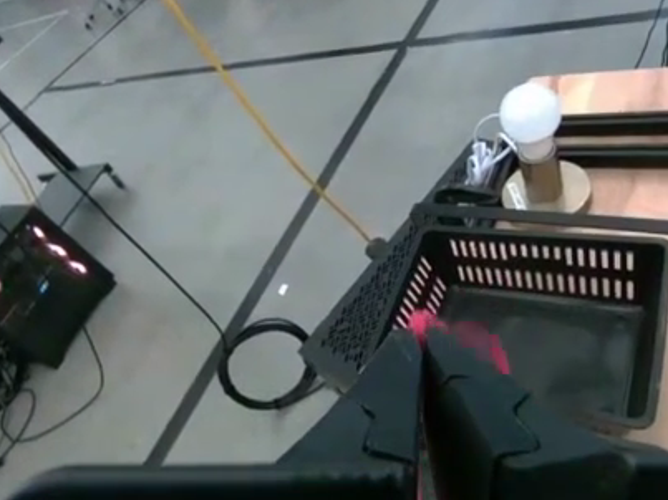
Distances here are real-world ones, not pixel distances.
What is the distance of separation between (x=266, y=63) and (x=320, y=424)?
11.115 feet

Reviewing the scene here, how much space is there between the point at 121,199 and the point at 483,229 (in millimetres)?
2806

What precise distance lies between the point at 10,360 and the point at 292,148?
148.7cm

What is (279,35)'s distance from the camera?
3.40m

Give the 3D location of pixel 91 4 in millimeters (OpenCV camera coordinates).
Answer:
(-2401, -2450, 5439)

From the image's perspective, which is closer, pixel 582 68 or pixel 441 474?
pixel 441 474

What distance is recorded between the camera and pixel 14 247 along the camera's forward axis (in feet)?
6.77

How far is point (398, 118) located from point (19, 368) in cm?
188.7

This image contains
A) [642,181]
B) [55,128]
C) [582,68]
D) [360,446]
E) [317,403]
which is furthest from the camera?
[55,128]

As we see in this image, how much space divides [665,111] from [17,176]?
3455 millimetres

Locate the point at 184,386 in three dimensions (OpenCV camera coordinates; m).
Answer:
(-0.501, 0.462, 1.832)

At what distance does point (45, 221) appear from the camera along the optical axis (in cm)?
215.6

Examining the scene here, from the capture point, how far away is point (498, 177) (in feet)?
2.03

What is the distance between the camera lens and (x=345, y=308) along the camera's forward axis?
1.00m

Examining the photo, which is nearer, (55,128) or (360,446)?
(360,446)

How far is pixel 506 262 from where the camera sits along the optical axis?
0.35 meters

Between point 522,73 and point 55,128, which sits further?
point 55,128

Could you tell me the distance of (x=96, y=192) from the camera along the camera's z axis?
9.961 feet

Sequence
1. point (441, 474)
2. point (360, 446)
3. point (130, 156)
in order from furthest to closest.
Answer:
point (130, 156), point (441, 474), point (360, 446)

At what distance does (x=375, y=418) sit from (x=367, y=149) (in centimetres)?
223.8

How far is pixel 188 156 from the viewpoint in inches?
112.71

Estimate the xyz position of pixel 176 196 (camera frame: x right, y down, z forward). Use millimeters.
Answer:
(-764, -262, 2658)

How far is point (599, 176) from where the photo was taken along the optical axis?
58.8 cm
